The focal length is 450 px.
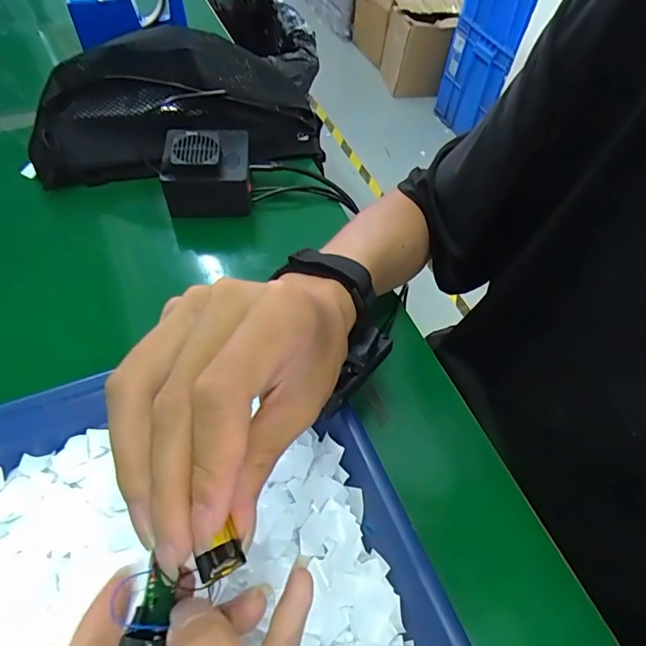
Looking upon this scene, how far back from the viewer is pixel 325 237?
19.90 inches

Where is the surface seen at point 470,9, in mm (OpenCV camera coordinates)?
(530, -1132, 1633)

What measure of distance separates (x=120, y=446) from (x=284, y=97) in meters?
0.441

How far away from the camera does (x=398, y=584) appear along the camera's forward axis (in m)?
0.252

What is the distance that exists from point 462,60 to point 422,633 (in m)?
1.956

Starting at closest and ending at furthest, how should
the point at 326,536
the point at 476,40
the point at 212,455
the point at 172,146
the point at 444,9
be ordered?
the point at 212,455, the point at 326,536, the point at 172,146, the point at 476,40, the point at 444,9

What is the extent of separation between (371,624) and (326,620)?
25 mm

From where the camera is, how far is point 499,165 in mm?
285

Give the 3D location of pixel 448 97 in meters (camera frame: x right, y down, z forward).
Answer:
(0.514, -0.924, 1.853)

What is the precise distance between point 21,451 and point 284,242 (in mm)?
310

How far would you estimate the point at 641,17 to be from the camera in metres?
0.198

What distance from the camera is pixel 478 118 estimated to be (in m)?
1.730

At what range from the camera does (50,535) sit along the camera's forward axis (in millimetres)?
263

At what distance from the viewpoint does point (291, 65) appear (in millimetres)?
1024

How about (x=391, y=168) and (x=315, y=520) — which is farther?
(x=391, y=168)

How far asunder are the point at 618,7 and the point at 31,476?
0.406 metres

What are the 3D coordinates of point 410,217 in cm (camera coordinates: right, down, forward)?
(6.9, -8.4, 35.8)

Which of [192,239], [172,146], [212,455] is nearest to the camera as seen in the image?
[212,455]

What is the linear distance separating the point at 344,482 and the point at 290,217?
0.292 m

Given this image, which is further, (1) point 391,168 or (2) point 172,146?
(1) point 391,168

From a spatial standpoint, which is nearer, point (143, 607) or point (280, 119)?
point (143, 607)

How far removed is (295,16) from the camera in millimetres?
1128

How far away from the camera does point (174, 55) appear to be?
454mm
